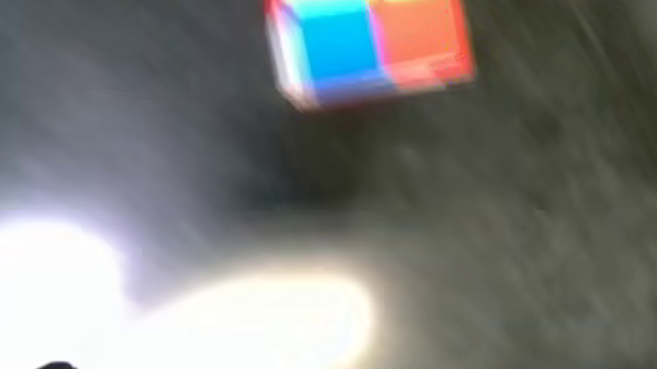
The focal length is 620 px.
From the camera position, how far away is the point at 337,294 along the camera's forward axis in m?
0.228

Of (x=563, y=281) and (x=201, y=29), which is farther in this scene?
(x=563, y=281)

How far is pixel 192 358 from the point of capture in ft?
0.731

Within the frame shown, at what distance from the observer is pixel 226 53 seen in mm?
218

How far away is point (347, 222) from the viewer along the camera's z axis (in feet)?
0.744

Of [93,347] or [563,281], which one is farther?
[563,281]

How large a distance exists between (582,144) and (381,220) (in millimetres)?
85

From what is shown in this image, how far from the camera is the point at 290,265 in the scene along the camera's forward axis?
22.5cm

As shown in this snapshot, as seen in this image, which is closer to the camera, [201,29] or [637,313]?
[201,29]

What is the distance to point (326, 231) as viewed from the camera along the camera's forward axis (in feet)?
0.742

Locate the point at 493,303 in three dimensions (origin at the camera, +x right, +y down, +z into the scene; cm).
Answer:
(6.4, 4.6, 23.6)

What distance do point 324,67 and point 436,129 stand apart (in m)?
0.054

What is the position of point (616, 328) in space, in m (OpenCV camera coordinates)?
(0.118, 0.059, 0.243)

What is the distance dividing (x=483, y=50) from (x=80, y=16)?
14.0 cm

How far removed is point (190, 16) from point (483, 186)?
122 mm

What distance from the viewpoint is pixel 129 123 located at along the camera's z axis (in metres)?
0.215

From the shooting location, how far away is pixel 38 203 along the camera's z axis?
21.3cm

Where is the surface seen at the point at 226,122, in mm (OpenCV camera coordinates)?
(-35, -22, 219)

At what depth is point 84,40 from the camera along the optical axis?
21.2 centimetres

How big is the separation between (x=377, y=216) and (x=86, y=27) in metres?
0.118

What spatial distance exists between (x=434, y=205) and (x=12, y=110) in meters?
0.147
